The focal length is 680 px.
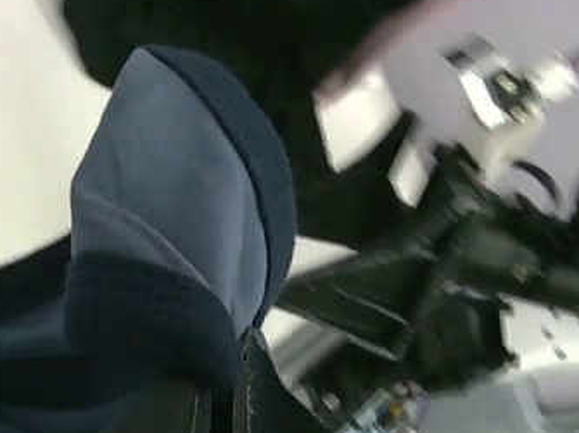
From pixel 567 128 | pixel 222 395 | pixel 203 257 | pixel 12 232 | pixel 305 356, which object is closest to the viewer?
pixel 222 395

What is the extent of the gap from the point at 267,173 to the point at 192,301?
41 mm

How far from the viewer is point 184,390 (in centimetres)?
10.0

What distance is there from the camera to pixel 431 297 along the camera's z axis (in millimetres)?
371

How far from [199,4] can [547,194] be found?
0.485 m

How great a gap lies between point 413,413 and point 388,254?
1.429ft

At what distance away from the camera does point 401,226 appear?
36.5 cm

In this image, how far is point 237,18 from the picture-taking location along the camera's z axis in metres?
0.635

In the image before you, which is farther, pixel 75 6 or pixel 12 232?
pixel 75 6

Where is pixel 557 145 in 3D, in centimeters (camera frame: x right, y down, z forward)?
(31.2, -8.2, 83.1)

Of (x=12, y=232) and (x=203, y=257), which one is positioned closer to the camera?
(x=203, y=257)

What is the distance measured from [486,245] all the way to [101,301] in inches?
11.53

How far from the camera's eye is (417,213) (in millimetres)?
361

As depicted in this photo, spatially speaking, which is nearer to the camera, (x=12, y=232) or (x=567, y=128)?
(x=12, y=232)

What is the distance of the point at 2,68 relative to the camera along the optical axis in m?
0.478

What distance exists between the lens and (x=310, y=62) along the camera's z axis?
0.663m

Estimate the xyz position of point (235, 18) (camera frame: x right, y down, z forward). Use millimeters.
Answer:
(-51, -184, 634)

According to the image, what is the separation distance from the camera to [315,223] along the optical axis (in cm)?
45.4

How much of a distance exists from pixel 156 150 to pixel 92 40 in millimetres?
435

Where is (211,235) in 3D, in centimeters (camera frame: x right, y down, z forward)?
(-1.5, 0.4, 12.9)

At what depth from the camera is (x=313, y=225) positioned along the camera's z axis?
45.4 cm

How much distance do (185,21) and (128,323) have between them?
524 mm

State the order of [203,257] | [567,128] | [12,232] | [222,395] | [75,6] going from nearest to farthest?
[222,395] < [203,257] < [12,232] < [75,6] < [567,128]
